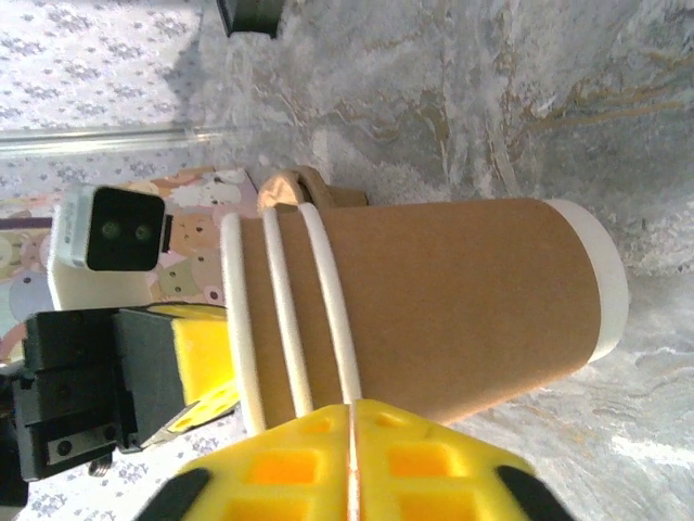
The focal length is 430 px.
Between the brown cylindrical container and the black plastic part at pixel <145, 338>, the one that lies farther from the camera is the black plastic part.
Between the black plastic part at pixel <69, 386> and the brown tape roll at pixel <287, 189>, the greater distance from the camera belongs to the brown tape roll.
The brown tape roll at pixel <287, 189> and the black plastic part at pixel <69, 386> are 0.165 m apart.
